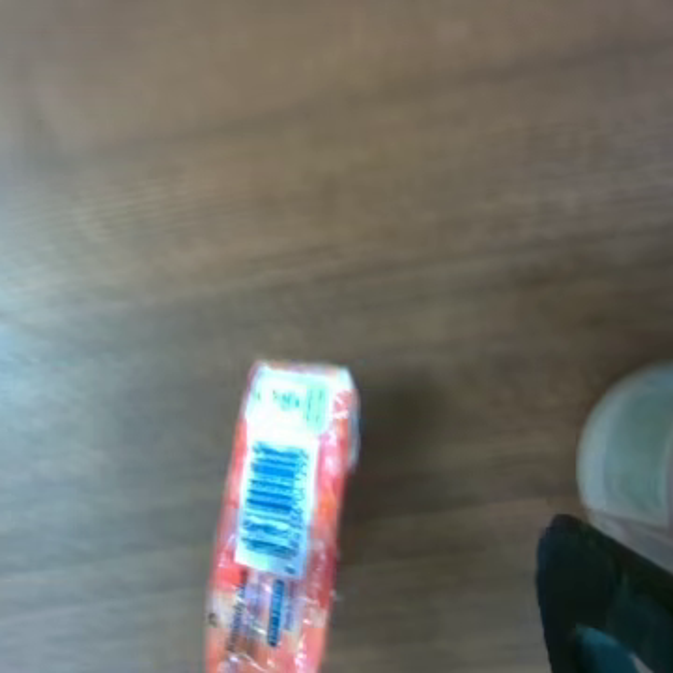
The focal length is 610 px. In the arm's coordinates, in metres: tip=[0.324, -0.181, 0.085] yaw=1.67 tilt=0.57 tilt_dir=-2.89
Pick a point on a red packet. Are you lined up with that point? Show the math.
Red packet: pixel (294, 457)
Spot straight below the gripper: (260, 508)
Offset right in the picture ≈ 0.007 m
Offset up in the picture ≈ 0.011 m
Picture right, in the arm's axes = (cos(yaw), sin(yaw)) = (cos(1.67), sin(1.67)) = (-0.099, 0.995)
Picture up, in the arm's axes = (-sin(yaw), cos(yaw)) = (-0.995, -0.099)
Move = offset right · picture right + offset up · picture up = 0.007 · (-0.099, 0.995) + 0.011 · (-0.995, -0.099) = (-0.012, 0.006) m
Goal = tip + move = (0.324, -0.181) + (-0.012, 0.006) = (0.312, -0.175) m
Length of the move = √((-0.012)² + 0.006²) = 0.013 m
Lined up (within 0.02 m)? 0.013 < 0.02, so yes
